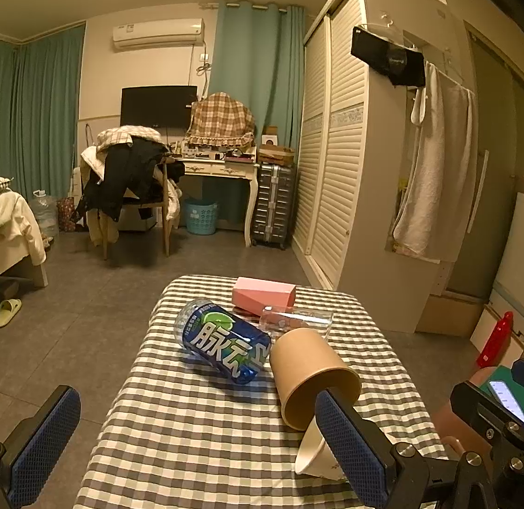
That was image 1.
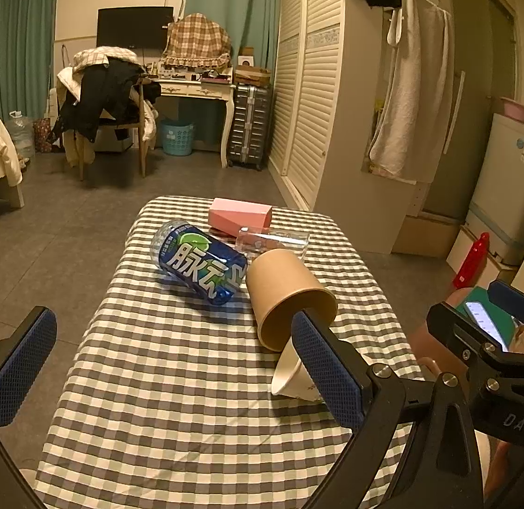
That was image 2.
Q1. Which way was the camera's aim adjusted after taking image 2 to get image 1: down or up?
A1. up

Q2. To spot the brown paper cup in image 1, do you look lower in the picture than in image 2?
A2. yes

